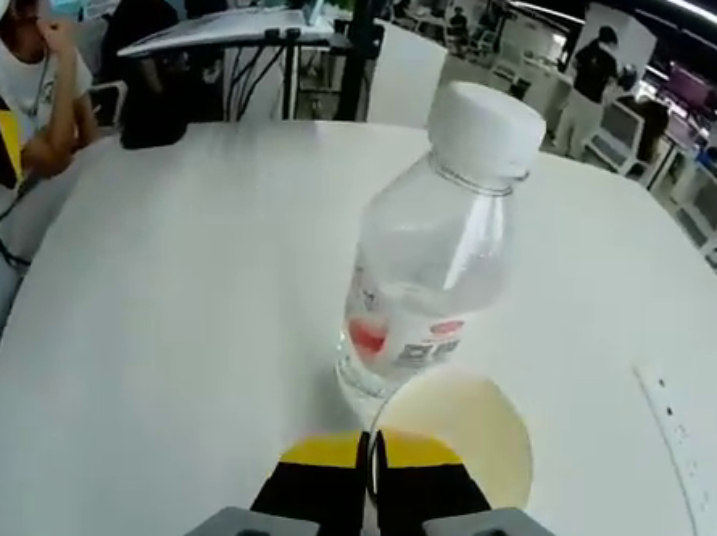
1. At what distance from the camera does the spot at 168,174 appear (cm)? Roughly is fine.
33 centimeters
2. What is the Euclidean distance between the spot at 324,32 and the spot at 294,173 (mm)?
174 millimeters
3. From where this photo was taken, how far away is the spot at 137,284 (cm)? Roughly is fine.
23 centimeters
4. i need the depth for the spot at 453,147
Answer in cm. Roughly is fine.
9 centimeters
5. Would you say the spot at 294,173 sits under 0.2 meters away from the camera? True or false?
False
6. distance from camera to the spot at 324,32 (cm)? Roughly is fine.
32 centimeters
